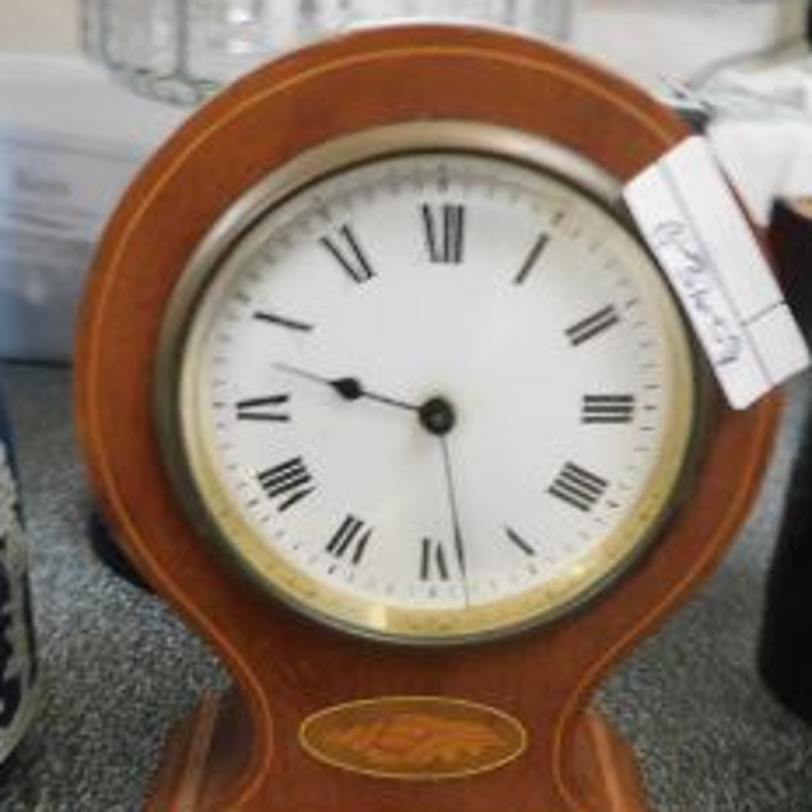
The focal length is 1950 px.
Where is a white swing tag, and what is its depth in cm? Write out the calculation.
Pixel: (719, 271)
Edge pixels: (663, 159), (771, 386)
Span in the image = √((771 - 663)² + (386 - 159)²) = 251 px
Actual span ≈ 5.3 cm
Depth = focal length × actual span / span in the image = 1950 × 5.3 / 251 = 41.2 cm
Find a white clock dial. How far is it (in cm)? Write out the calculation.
Pixel: (435, 397)
Edge pixels: (176, 411), (691, 379)
Span in the image = √((691 - 176)² + (411 - 379)²) = 516 px
Actual span ≈ 11.2 cm
Depth = focal length × actual span / span in the image = 1950 × 11.2 / 516 = 42.3 cm
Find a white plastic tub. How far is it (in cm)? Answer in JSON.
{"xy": [5, 176], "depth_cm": 76.1}
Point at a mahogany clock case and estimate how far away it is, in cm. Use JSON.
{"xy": [295, 670], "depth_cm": 45.5}
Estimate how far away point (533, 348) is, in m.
0.424
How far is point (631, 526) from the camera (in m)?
0.437
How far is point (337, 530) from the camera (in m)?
0.438
